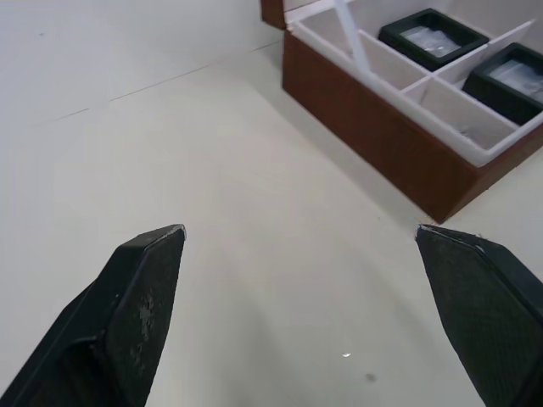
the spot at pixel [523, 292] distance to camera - 2.4 inches
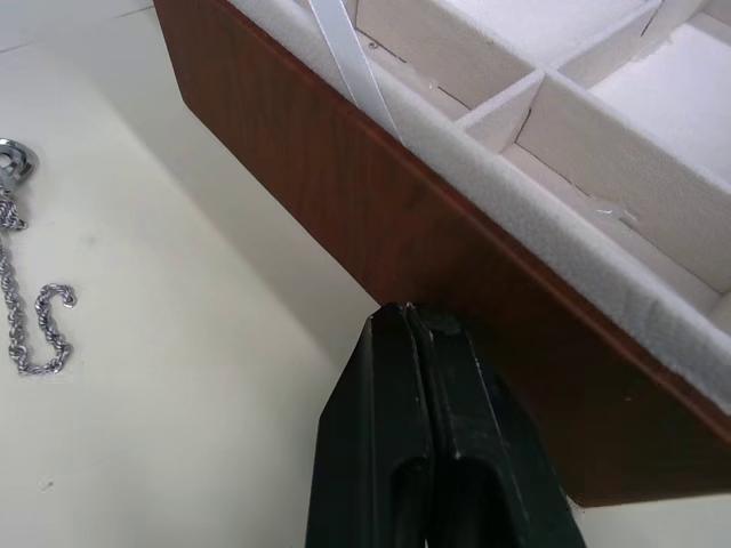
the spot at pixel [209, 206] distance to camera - 5.5 inches
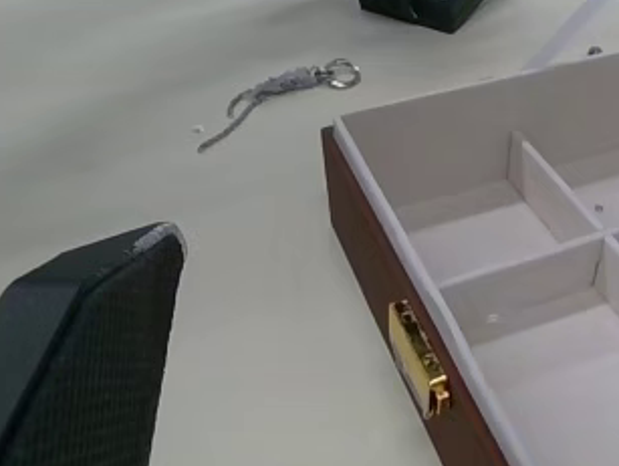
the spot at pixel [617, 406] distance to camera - 9.8 inches
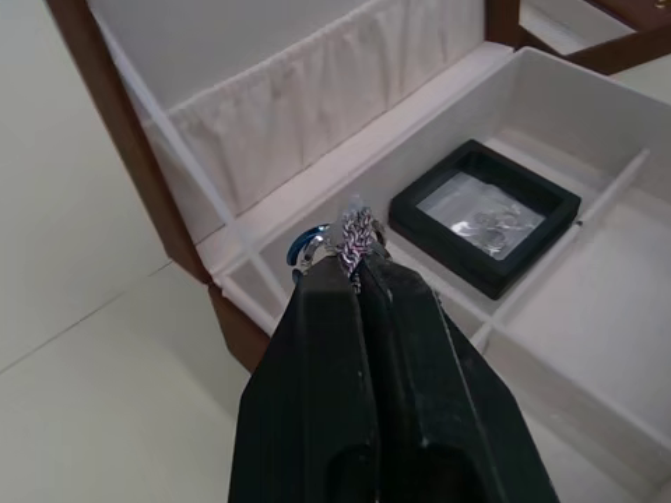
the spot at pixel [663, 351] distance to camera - 9.5 inches
